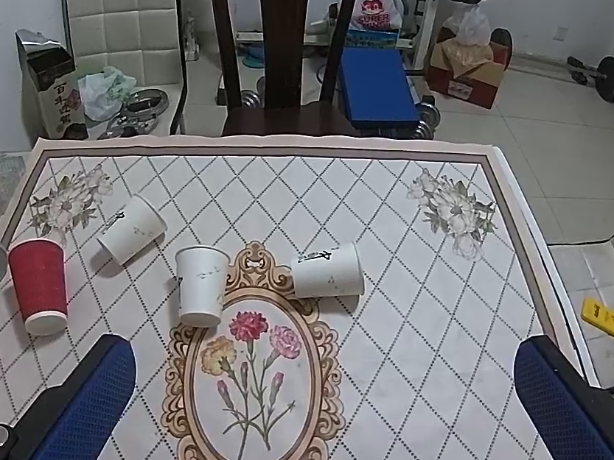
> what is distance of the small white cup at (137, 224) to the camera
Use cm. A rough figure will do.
60 centimeters
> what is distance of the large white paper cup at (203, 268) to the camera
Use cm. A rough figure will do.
56 centimeters
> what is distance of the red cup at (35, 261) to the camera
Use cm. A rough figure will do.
52 centimeters
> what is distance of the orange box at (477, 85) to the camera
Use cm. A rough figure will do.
225 centimeters
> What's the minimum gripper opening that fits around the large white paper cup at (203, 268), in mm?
58 millimeters
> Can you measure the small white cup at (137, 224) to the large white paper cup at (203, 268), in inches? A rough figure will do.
5 inches
